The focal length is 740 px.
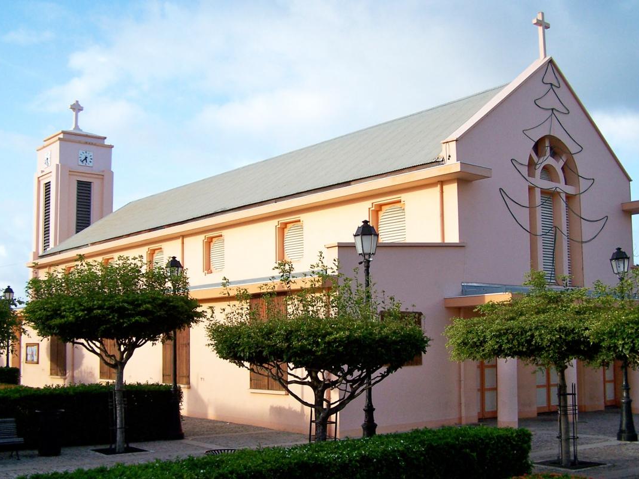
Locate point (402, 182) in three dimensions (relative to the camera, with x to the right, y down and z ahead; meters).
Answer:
(2.23, -1.51, 19.90)

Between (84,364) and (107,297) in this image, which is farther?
(84,364)

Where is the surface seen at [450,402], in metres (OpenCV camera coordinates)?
(3.29, 4.11, 18.75)

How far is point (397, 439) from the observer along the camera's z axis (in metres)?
10.5

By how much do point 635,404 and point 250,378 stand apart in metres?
11.5

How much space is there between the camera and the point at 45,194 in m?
43.3

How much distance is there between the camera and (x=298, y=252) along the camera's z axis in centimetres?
2338

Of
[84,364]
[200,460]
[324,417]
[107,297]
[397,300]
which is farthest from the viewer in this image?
[84,364]

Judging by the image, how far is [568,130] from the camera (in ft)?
77.1

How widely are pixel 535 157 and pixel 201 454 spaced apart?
13.5m

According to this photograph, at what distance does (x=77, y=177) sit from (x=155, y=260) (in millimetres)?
14700

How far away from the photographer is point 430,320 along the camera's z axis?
61.0ft

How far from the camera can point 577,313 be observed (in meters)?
13.0

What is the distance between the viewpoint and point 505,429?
11484mm

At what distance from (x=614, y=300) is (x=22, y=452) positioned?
11.9 meters

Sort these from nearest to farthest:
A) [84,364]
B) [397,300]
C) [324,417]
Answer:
1. [324,417]
2. [397,300]
3. [84,364]

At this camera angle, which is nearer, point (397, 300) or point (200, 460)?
point (200, 460)

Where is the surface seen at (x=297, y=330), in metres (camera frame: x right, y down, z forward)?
(-0.31, 1.27, 10.39)

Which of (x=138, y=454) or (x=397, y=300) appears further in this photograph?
(x=397, y=300)

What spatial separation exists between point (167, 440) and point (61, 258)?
2117 cm

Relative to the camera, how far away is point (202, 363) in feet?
73.4

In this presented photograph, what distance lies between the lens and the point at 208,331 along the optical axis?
39.0 ft

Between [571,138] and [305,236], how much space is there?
353 inches
